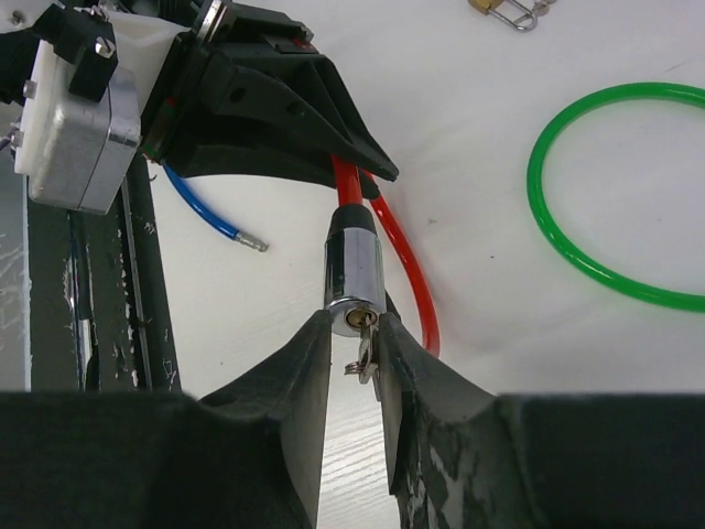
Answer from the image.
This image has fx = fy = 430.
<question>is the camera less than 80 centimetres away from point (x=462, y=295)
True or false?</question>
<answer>True.</answer>
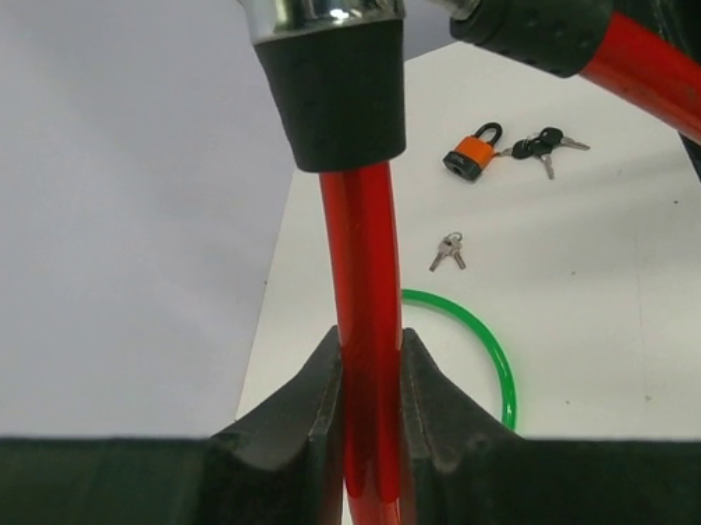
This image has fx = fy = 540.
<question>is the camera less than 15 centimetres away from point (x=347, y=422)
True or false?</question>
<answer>True.</answer>
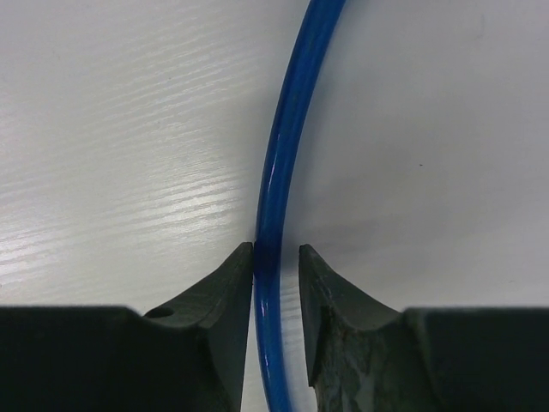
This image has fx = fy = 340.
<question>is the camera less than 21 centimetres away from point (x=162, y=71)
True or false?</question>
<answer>True.</answer>
